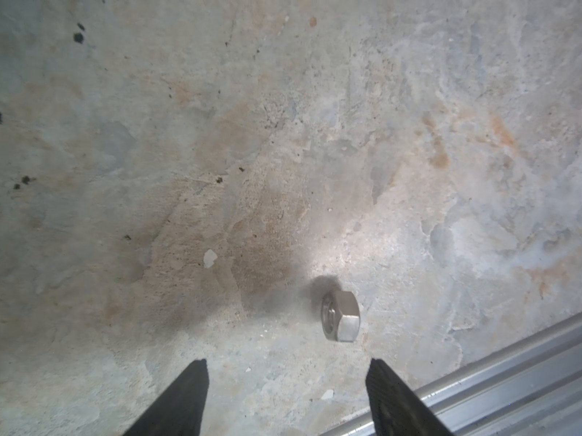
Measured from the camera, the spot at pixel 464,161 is 14.8 centimeters away.
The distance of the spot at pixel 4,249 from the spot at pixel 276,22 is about 16.0 centimeters.
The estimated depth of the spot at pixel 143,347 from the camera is 12.8 centimeters.
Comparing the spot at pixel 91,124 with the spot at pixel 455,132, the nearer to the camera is the spot at pixel 91,124.
